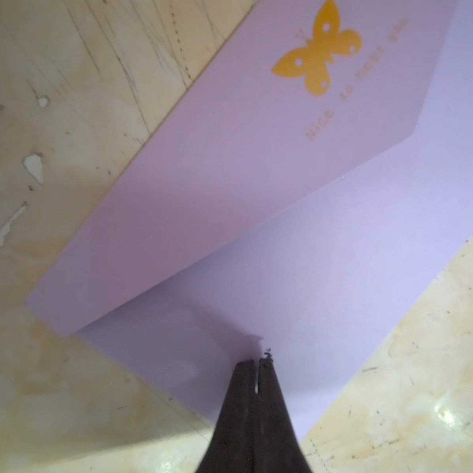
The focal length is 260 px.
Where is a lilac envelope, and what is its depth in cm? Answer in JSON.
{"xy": [316, 281], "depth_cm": 9.3}
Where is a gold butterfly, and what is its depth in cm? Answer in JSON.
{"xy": [306, 61], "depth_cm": 8.0}
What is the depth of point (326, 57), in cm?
8.0
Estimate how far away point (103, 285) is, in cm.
8.1
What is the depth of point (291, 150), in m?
0.08
